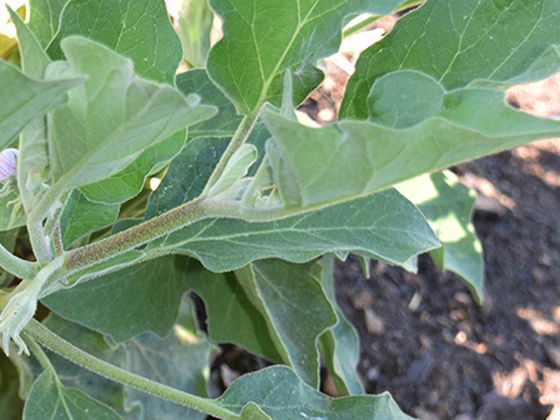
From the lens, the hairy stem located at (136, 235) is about 30.9 inches away.
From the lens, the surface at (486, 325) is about 52.5 inches away.
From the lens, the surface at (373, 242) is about 31.9 inches away.
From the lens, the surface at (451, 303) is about 53.2 inches away.
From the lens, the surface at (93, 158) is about 27.4 inches away.
